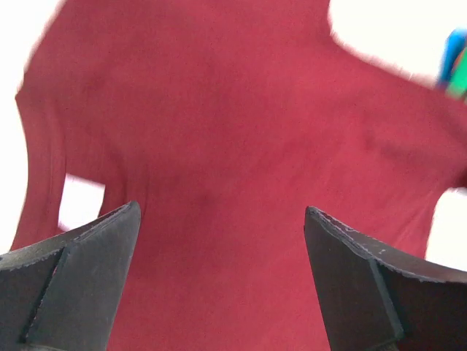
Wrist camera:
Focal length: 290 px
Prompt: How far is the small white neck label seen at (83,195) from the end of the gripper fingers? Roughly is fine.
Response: 6 inches

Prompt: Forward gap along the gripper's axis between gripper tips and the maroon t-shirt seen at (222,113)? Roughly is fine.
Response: 6 inches

